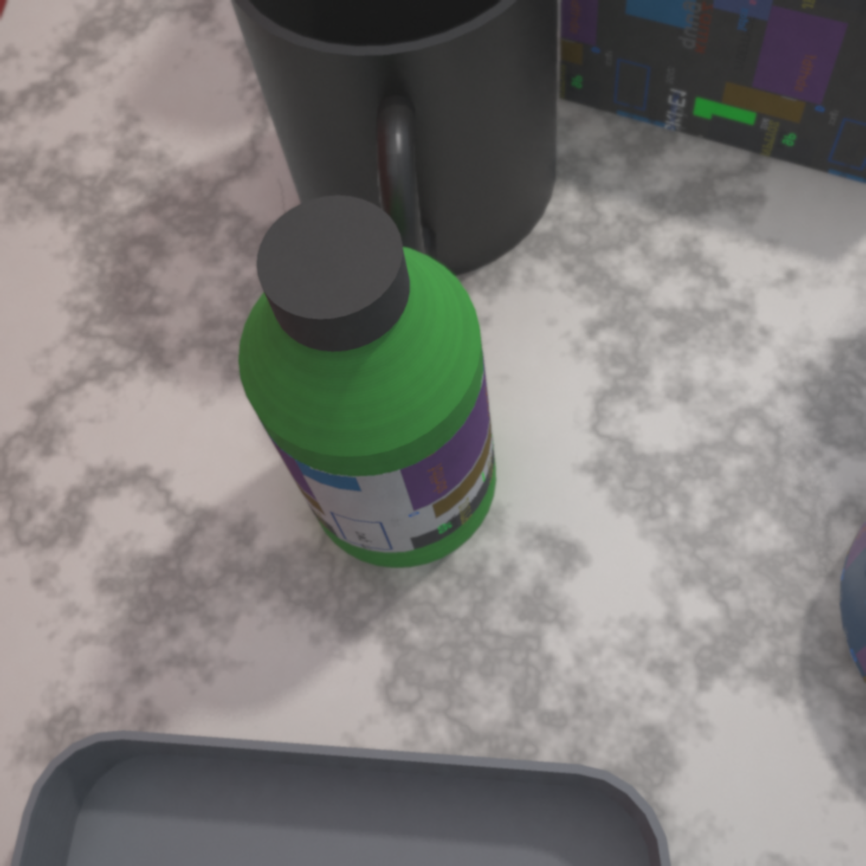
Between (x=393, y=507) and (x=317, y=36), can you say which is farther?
(x=317, y=36)

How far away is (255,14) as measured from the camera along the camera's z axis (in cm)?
26.3

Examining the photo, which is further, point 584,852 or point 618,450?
point 618,450

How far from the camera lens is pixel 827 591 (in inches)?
11.25

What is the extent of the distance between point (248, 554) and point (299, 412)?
9.5cm

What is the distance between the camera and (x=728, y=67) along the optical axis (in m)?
0.324

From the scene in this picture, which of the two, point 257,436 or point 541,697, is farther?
point 257,436

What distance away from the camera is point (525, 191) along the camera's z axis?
32.5 centimetres

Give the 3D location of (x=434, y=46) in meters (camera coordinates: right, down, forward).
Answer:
(0.000, -0.095, 0.253)

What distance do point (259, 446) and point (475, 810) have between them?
0.417 ft

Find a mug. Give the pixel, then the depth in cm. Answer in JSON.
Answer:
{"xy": [429, 87], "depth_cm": 26.4}

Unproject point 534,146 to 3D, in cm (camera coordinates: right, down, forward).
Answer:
(3.1, -8.7, 31.2)

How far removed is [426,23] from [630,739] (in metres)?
0.244

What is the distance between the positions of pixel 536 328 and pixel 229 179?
127 mm

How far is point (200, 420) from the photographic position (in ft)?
1.079

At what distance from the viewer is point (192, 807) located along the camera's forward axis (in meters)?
0.275

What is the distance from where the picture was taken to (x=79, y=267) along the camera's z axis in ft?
1.180

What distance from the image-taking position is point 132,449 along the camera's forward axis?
32.7cm
